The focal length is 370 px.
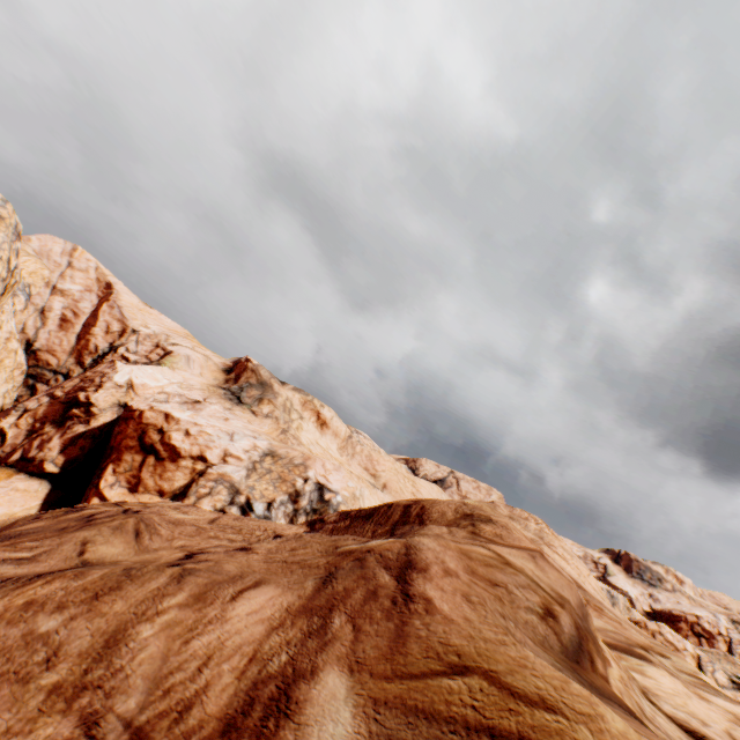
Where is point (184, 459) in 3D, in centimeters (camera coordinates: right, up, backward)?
(-1189, -574, -2370)

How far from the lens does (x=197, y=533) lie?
29.2 feet

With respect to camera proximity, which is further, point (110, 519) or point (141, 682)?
point (110, 519)

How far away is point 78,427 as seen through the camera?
2530cm

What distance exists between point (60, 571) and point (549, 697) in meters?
6.94

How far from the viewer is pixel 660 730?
5895mm

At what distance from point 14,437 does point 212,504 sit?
15.3 m

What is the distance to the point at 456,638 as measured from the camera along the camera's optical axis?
484 centimetres

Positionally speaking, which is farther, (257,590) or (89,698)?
(257,590)

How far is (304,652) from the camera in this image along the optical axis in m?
4.81

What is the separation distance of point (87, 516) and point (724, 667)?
66659 millimetres

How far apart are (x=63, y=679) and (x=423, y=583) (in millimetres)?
4750

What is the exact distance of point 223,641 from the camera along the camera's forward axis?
187 inches

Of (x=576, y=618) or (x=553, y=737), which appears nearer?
(x=553, y=737)

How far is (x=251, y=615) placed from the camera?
5.27 metres

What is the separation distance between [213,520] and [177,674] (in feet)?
26.5

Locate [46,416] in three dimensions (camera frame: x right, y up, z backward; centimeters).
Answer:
(-2275, -330, -2605)

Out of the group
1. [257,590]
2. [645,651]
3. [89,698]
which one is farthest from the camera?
[645,651]

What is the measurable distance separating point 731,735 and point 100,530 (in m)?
12.0

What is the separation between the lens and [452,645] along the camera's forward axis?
4.74 meters

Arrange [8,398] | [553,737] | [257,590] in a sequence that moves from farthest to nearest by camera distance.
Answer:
1. [8,398]
2. [257,590]
3. [553,737]

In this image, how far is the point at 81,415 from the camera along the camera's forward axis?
84.2ft

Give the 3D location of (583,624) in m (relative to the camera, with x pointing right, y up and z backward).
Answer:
(4.05, -4.84, -7.02)
